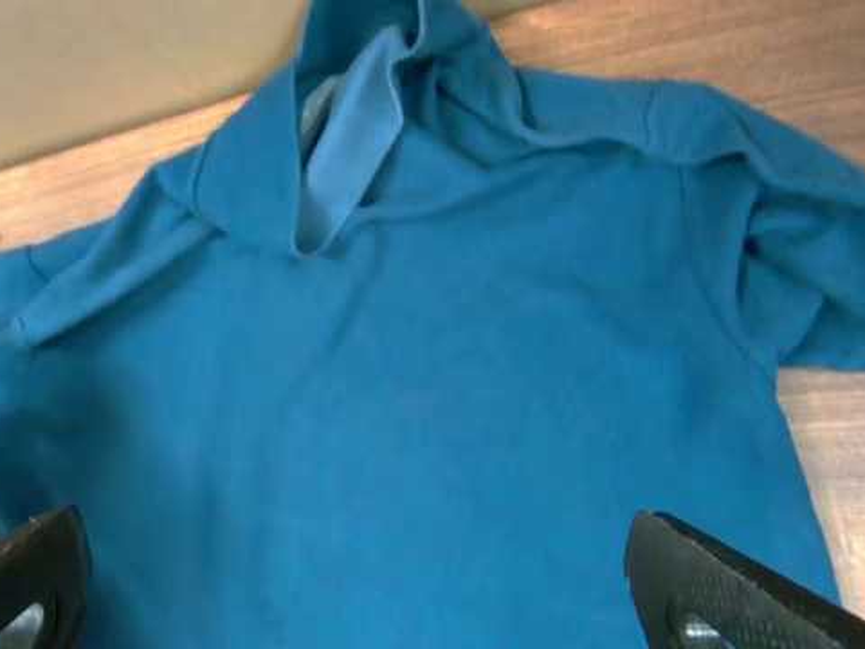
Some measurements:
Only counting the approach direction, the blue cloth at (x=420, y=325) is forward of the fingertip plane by 23.0 cm.
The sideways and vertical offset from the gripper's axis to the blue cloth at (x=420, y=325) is 2.8 cm to the right and 6.8 cm down.
